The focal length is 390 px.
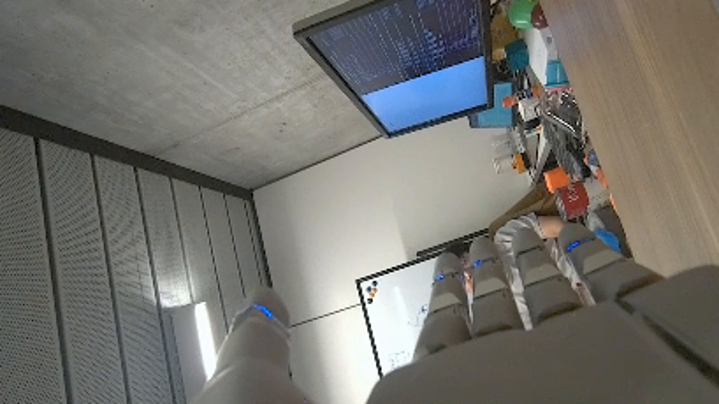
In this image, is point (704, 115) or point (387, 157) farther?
point (387, 157)

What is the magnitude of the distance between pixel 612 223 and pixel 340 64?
64.7cm

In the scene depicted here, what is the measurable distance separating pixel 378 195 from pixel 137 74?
1371mm

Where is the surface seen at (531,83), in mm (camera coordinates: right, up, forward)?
(522, 325, 1159)

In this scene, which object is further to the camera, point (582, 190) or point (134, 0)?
point (134, 0)

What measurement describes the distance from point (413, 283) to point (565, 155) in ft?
3.870

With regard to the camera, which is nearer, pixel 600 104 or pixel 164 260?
pixel 600 104

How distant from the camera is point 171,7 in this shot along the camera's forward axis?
4.187ft

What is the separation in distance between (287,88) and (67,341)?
119.2cm

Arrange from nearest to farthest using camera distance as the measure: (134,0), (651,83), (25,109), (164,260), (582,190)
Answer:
(651,83) < (582,190) < (134,0) < (25,109) < (164,260)

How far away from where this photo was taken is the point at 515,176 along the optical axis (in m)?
2.221

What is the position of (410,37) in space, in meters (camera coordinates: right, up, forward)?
(0.114, 0.321, 0.860)

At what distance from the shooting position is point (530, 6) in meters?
0.836

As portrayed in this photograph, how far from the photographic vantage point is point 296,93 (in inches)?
72.85

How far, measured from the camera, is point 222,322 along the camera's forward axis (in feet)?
6.737

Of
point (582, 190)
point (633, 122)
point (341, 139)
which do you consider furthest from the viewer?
point (341, 139)

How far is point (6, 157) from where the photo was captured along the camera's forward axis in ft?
4.738

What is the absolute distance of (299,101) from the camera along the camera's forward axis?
191.1 centimetres

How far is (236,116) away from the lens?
1.904 m

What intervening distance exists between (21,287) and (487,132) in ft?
7.190

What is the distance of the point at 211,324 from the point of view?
1.987 m

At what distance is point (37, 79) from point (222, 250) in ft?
3.557

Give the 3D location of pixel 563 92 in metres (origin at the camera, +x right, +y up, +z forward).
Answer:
(0.404, 0.197, 0.753)
